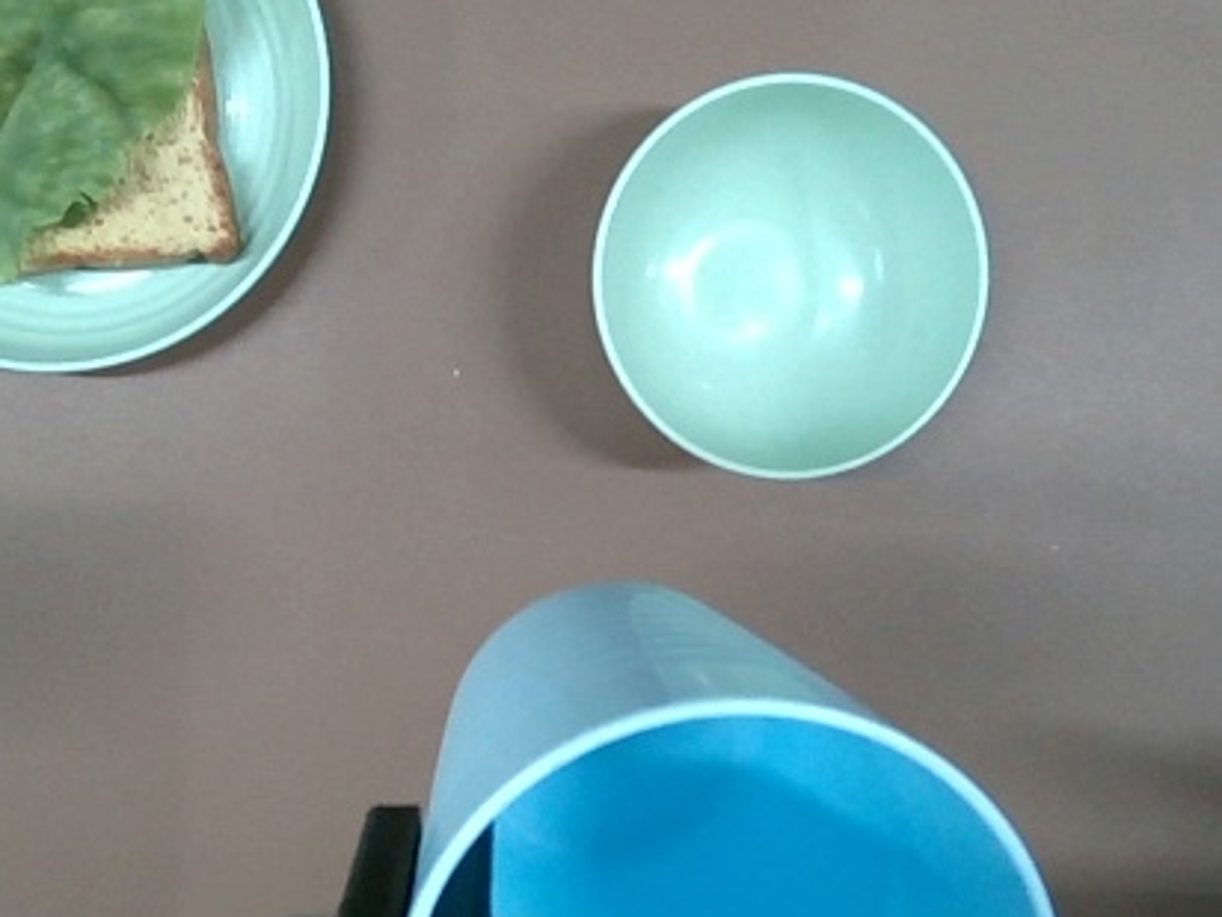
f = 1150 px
need width of the green bowl
[cm]
=> 13.6
What's the z-distance of the green bowl from the camera in cm?
=> 42.9
